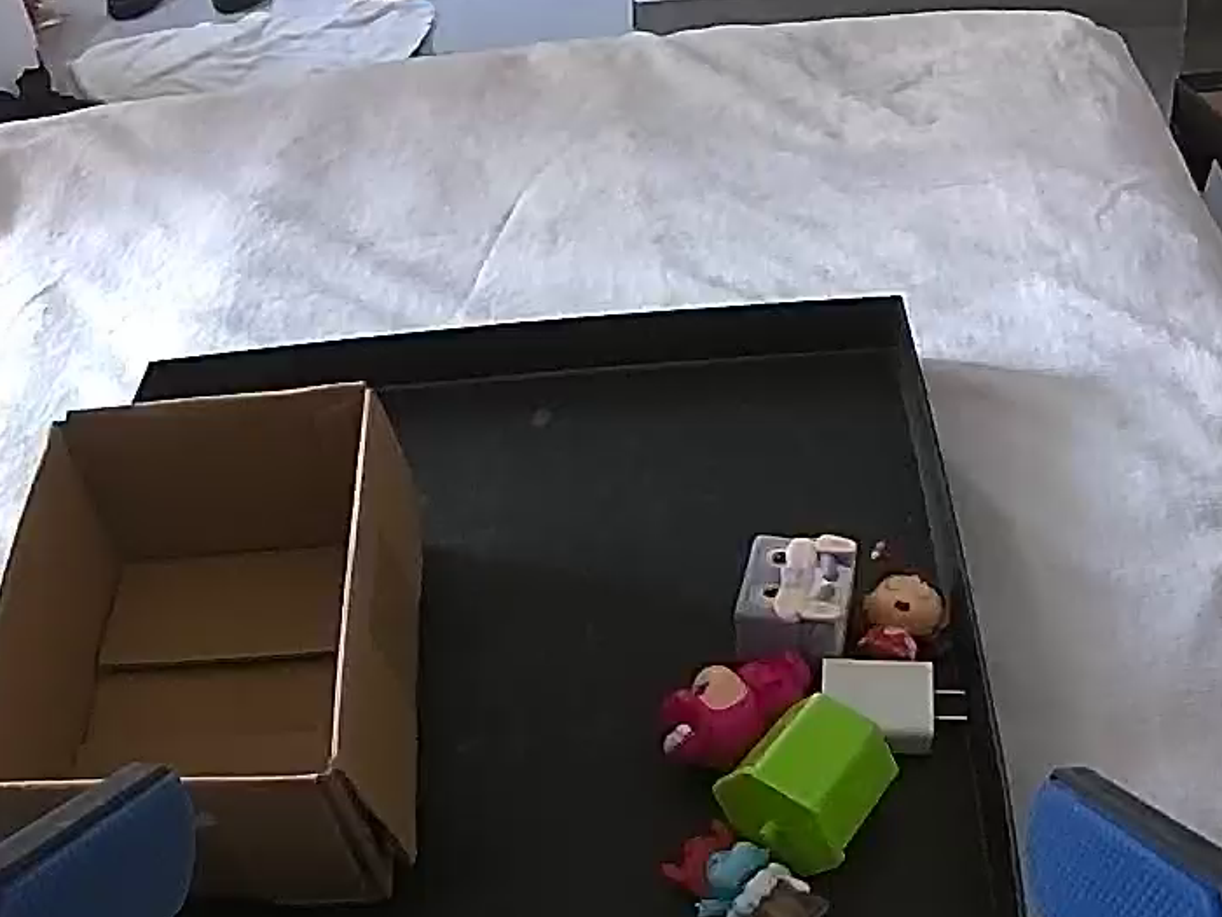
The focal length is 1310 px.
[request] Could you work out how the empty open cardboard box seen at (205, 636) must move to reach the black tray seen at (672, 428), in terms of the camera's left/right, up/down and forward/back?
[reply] Right by 21.2 cm / up by 9.4 cm / forward by 7.7 cm.
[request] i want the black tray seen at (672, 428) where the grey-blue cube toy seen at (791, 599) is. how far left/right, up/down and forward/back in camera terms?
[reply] Right by 4.1 cm / down by 7.1 cm / back by 12.4 cm.
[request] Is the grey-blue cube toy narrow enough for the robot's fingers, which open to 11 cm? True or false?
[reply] True.
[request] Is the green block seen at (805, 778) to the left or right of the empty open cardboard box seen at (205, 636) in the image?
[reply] Right.
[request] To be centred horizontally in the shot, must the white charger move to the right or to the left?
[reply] Left.
